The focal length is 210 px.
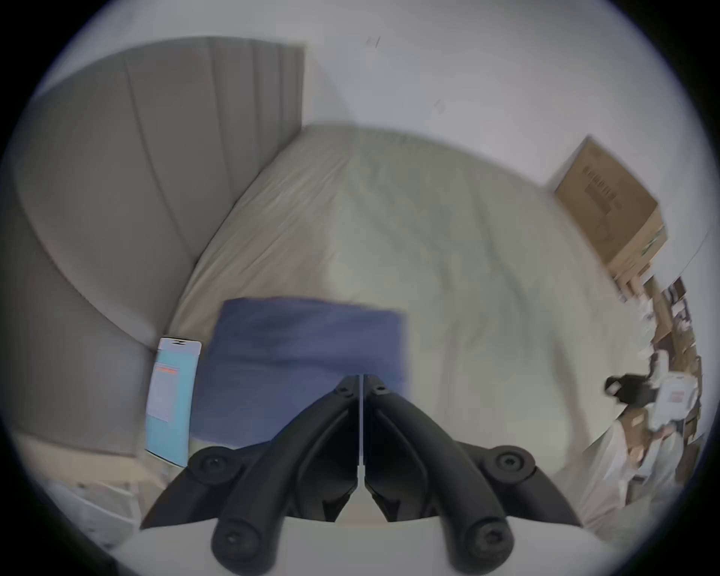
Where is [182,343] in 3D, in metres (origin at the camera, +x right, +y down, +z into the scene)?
(-0.245, 0.075, 0.221)

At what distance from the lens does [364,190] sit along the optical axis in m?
0.453

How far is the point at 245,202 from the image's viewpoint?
0.397 meters

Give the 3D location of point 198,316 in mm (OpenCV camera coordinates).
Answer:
(-232, 39, 249)

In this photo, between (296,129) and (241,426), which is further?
(296,129)

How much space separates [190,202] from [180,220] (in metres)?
0.036

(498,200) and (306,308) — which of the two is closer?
(306,308)

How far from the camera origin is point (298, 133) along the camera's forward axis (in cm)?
66.7

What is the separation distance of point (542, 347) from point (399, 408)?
39.0 centimetres

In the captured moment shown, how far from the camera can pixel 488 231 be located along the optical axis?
17.46 inches

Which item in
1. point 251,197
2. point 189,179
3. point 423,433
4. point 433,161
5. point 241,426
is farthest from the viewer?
point 433,161

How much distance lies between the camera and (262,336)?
246mm

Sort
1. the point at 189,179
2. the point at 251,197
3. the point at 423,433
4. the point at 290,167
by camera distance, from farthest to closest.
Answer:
the point at 290,167, the point at 251,197, the point at 189,179, the point at 423,433

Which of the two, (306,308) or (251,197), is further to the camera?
(251,197)

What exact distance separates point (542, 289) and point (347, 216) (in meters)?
0.461

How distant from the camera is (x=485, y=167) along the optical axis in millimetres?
746

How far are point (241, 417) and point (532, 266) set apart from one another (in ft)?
2.052

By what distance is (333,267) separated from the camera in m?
0.323

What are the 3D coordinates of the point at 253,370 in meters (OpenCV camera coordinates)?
(-0.128, 0.098, 0.225)

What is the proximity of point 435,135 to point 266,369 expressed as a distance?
3.566 ft

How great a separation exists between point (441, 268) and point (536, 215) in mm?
618

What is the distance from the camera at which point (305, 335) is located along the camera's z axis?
10.06 inches

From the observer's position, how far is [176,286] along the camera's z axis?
0.824 ft
